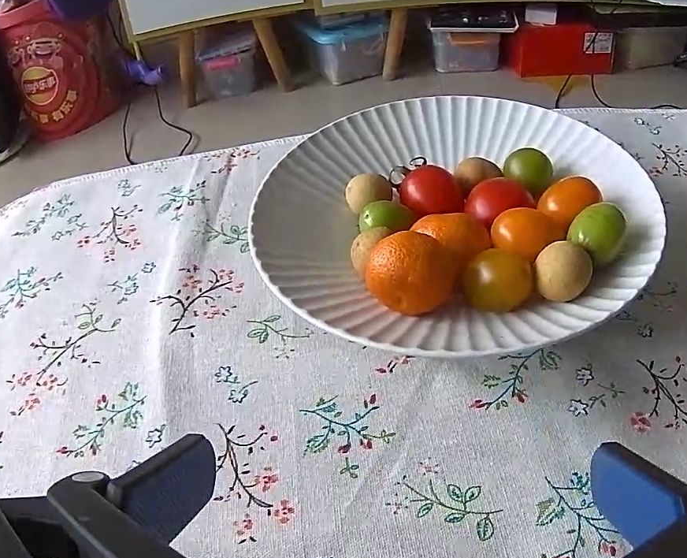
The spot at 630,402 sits 23.6 centimetres from the camera.
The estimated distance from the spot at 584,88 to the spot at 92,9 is 107.5 centimetres.
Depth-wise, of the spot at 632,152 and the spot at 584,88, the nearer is the spot at 632,152.
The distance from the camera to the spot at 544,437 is 23.0 centimetres.
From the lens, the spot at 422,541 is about 20.7 centimetres away.
